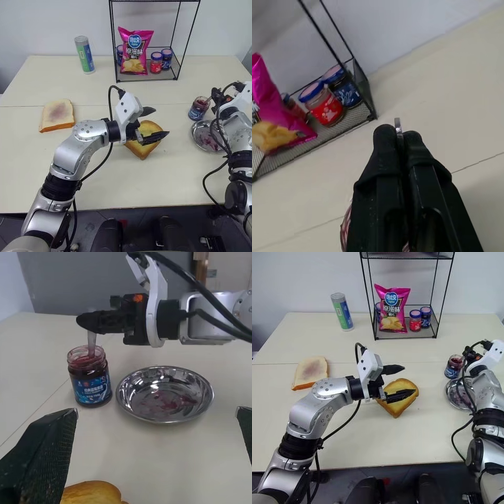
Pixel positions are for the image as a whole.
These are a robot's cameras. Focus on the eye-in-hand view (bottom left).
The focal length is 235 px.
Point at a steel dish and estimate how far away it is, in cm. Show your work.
Pixel: (166, 394)
Endpoints: (116, 394), (213, 394)
Size in the image = 213 - 116 = 97 px
Real size: about 13.7 cm
Distance from the camera = focal length * real size / size in the image = 235 * 13.7 / 97 = 33.2 cm
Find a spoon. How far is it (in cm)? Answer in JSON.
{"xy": [92, 343], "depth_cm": 32.1}
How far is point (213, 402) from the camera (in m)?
0.344
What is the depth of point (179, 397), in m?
0.354
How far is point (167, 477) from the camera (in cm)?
24.6
